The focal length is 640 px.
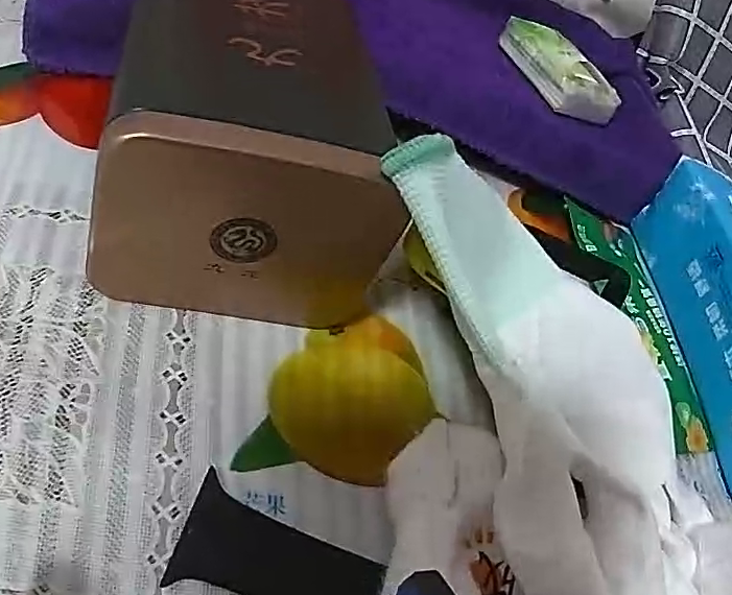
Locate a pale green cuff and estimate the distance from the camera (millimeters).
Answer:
(476, 244), 164 millimeters

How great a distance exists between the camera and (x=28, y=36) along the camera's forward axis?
22.0 centimetres

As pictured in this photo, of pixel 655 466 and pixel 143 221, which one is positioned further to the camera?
pixel 655 466

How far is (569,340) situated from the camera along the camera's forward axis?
18.2 centimetres

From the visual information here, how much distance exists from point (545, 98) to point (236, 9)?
254mm

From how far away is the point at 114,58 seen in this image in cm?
23.4

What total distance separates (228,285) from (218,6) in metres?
0.090

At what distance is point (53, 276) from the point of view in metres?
0.176

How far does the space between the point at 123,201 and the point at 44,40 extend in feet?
0.409

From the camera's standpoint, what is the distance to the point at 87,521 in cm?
13.6

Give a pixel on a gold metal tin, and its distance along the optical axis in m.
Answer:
[251, 144], 0.149 m

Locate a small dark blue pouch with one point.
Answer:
(272, 562)

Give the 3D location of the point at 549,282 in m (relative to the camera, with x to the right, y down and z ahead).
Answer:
(0.053, -0.006, 0.181)

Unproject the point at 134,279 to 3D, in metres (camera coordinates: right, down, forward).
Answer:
(-0.065, -0.006, 0.173)

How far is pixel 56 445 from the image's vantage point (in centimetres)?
14.3

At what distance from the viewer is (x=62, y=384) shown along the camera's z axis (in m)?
0.156

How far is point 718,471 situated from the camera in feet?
0.846

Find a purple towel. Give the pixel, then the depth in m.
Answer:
[445, 49], 0.374 m

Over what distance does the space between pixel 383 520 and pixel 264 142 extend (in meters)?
0.104

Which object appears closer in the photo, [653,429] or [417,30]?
[653,429]

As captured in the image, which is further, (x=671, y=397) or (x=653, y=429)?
(x=671, y=397)
